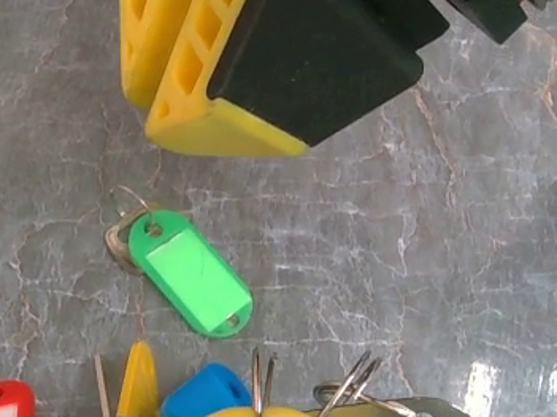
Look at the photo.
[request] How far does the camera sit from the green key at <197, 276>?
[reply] 19.6 centimetres
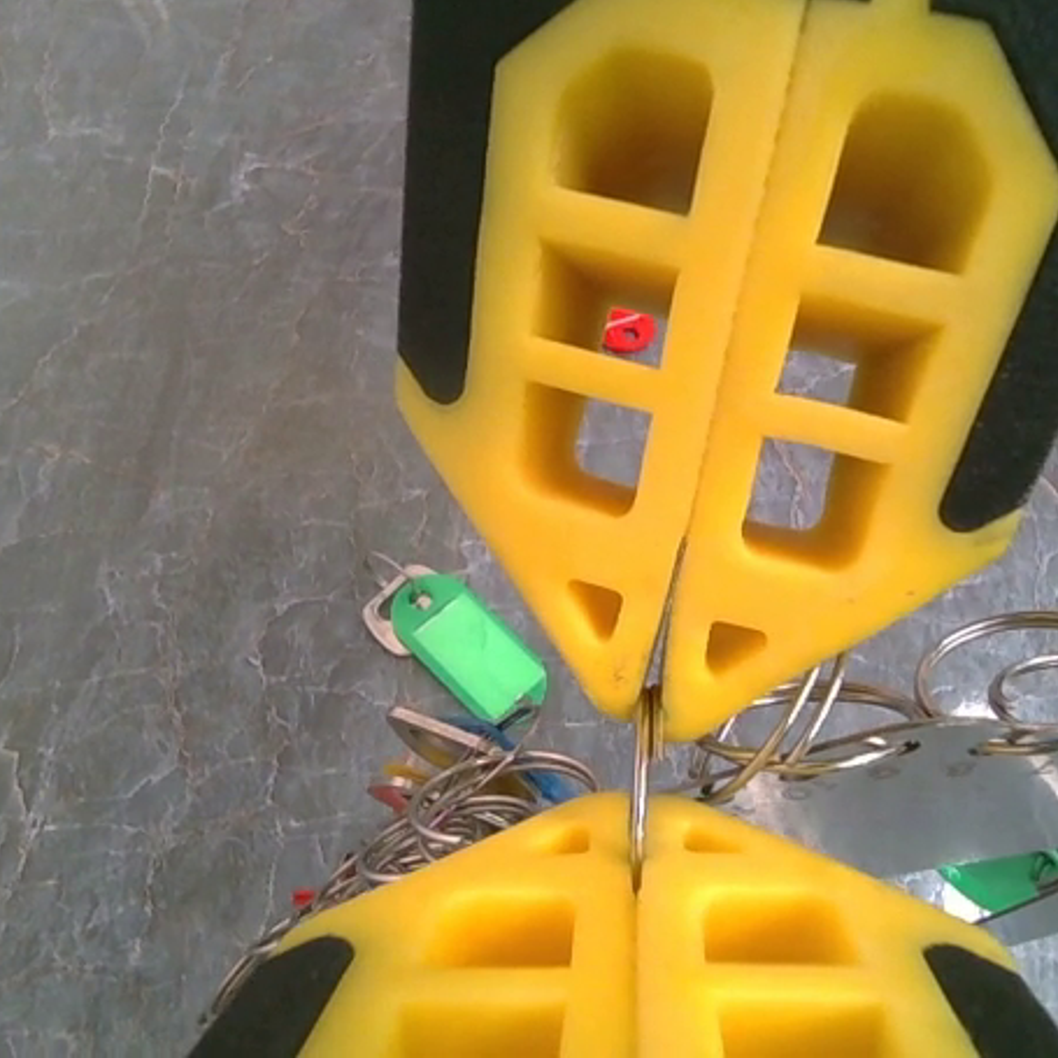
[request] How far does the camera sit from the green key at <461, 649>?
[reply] 23.7 centimetres
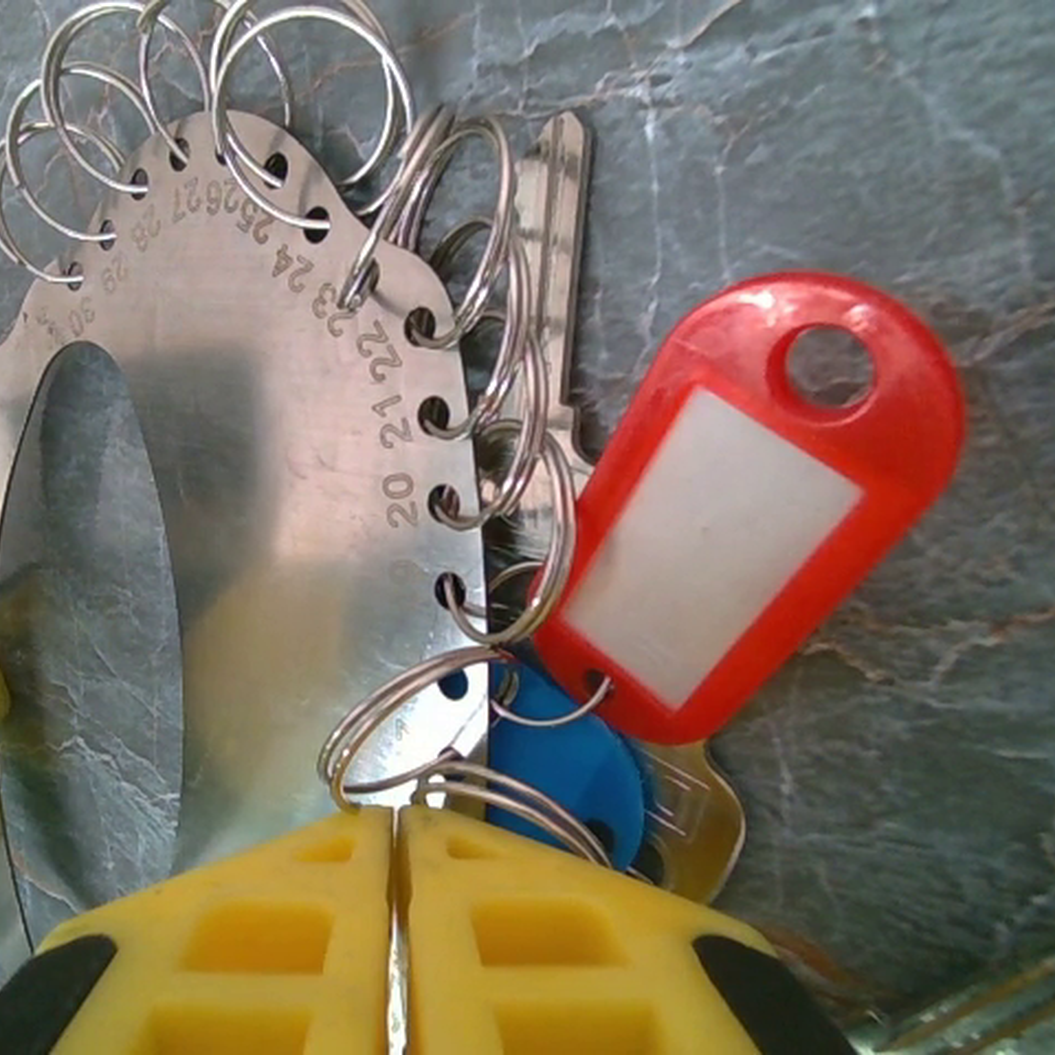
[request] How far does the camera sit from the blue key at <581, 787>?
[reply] 9.0 centimetres
